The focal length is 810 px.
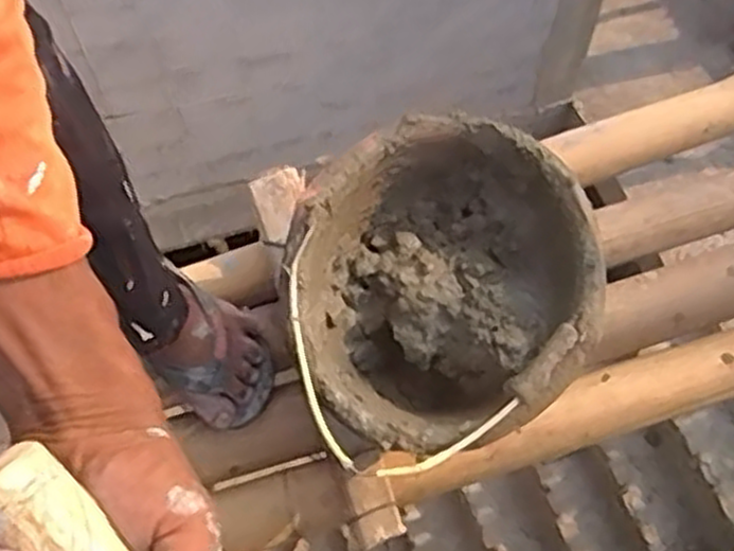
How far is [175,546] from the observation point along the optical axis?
31.0 centimetres

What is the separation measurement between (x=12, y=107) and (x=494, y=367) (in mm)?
484

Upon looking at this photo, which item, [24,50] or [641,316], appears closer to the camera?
[24,50]

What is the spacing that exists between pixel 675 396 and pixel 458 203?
0.33m

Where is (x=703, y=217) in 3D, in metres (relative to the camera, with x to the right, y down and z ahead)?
(0.393, -0.067, 0.913)

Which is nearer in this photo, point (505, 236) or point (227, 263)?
point (505, 236)

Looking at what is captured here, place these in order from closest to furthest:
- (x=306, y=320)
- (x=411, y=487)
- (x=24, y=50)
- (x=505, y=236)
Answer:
(x=24, y=50) → (x=306, y=320) → (x=505, y=236) → (x=411, y=487)

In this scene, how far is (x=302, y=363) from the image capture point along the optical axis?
67.4 centimetres

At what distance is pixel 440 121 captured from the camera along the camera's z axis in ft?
2.44

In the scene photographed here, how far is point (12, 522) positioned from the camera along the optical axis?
11.75 inches

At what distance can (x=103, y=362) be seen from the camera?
13.68 inches

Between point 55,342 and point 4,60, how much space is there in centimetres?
11.1

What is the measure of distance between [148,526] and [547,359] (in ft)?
1.38

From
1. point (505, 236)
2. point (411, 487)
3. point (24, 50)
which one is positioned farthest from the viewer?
point (411, 487)

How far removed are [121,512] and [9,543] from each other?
0.126 ft

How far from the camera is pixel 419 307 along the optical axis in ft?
2.44

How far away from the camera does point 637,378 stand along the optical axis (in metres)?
0.88

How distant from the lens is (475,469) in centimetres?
86.9

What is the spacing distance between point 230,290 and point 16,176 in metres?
0.57

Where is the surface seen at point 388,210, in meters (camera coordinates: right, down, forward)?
(0.023, -0.064, 0.815)

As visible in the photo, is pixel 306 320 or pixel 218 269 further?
pixel 218 269

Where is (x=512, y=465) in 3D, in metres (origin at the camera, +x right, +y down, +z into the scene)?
(0.158, 0.205, 0.858)

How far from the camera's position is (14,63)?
1.081ft
